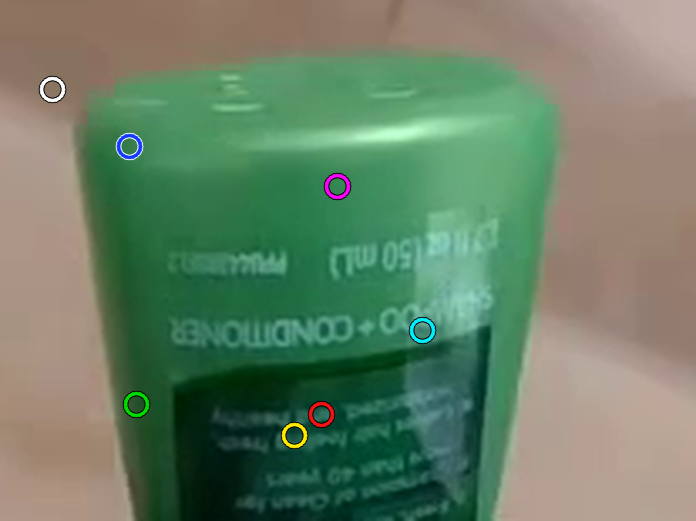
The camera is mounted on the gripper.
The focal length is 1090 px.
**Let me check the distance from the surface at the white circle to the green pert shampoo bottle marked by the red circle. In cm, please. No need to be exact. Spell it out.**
nine centimetres

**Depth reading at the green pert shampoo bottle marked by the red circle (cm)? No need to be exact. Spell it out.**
nine centimetres

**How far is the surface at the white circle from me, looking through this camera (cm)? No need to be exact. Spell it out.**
sixteen centimetres

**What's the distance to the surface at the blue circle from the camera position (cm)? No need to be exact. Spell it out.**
eight centimetres

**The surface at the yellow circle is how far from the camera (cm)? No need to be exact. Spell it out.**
nine centimetres

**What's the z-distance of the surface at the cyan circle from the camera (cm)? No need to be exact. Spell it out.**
nine centimetres

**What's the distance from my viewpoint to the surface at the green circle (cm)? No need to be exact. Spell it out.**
nine centimetres

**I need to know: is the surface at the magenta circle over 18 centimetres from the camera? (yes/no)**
no

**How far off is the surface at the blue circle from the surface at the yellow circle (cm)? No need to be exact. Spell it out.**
three centimetres

